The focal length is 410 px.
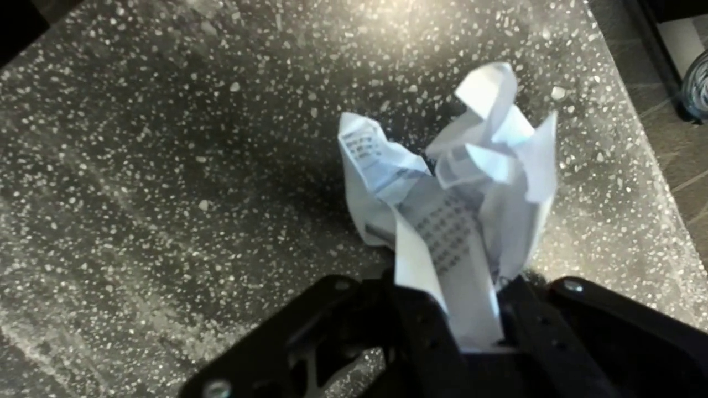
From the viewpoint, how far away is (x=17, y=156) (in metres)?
0.170

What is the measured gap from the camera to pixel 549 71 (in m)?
0.160

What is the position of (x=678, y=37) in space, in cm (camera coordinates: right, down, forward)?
(71.7, -36.5, 90.4)

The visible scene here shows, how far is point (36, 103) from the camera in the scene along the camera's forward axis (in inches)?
6.46

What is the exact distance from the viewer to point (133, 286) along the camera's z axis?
0.188m

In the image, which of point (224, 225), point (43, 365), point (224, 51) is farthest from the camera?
point (43, 365)

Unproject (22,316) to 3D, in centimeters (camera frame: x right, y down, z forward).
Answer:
(-15.8, 5.4, 19.2)

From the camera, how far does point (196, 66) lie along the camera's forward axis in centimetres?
16.0

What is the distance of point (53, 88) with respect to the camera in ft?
0.533

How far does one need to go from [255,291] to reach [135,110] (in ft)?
0.304

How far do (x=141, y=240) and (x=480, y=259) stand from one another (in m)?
0.145

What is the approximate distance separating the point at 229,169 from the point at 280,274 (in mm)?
53

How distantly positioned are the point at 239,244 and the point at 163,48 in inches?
3.35

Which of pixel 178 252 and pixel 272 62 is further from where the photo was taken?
pixel 178 252

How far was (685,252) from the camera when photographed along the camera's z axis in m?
0.182

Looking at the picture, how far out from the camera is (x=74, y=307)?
0.191 meters

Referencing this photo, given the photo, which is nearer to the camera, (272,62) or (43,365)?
(272,62)

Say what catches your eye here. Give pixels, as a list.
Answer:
- crumpled printed paper [459, 221]
